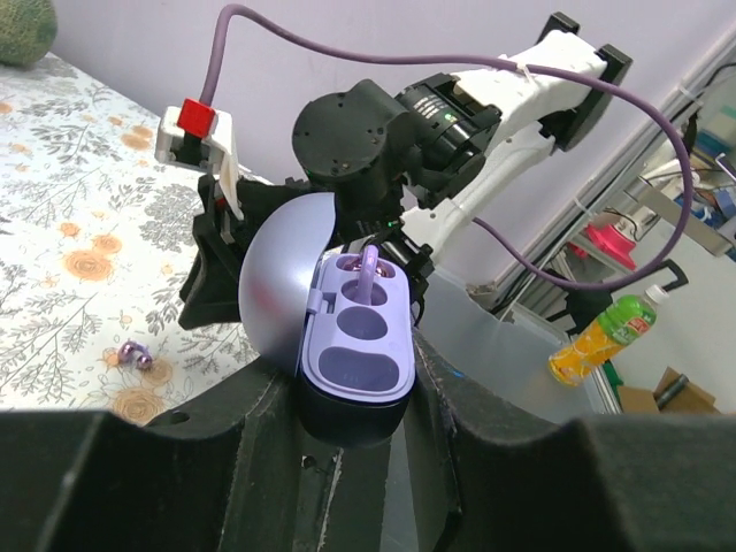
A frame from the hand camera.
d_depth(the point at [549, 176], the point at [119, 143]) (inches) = 4.5
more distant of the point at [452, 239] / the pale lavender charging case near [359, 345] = point at [452, 239]
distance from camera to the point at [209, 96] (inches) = 10.7
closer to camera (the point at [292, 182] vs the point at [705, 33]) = point at [292, 182]
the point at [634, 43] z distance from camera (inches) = 25.2
